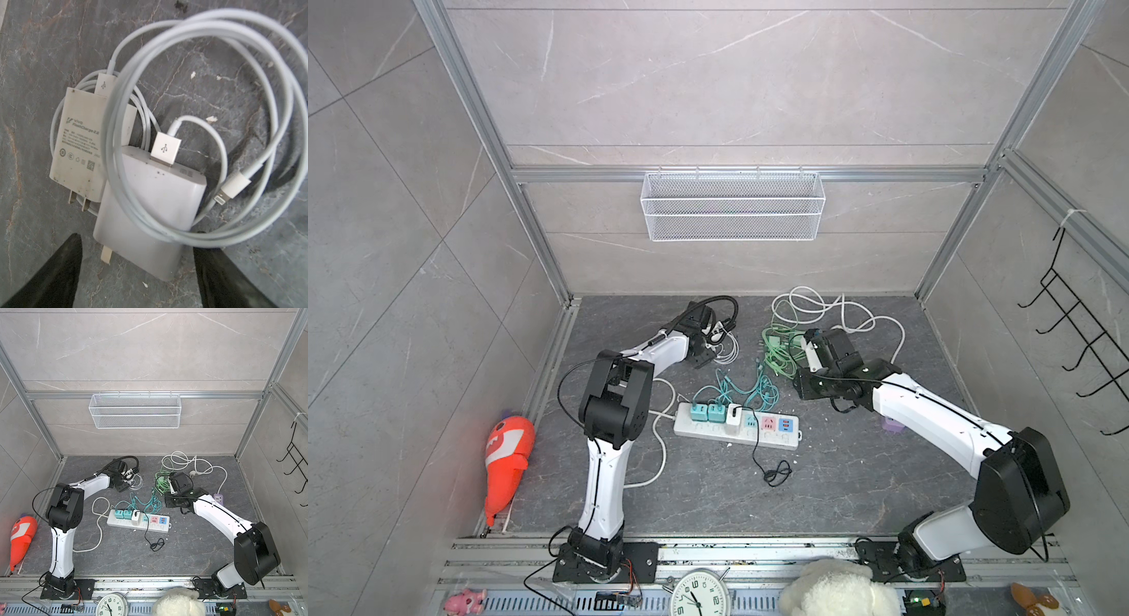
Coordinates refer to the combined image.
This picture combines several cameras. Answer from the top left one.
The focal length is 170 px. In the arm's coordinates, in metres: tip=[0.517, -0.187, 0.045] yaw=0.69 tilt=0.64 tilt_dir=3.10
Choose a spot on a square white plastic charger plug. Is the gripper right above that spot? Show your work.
Square white plastic charger plug: pixel (158, 202)
Where the gripper would land: (137, 245)
Offset right in the image ~ 0.014 m
Offset up in the image ~ 0.026 m
Image right, in the arm's axes = (cos(yaw), sin(yaw)) = (cos(0.69), sin(0.69)) = (0.771, 0.637)
Image up, in the arm's axes = (-sin(yaw), cos(yaw)) = (-0.637, 0.771)
Move = offset right * image right + offset up * image up = 0.014 * (0.771, 0.637) + 0.026 * (-0.637, 0.771) = (-0.006, 0.029) m
New position = tip + move = (0.517, -0.187) + (-0.006, 0.029) = (0.511, -0.158) m
Distance to move = sqrt((-0.006)**2 + 0.029**2) = 0.030 m
Lined up (within 0.02 m)? 0.030 >= 0.02, so no
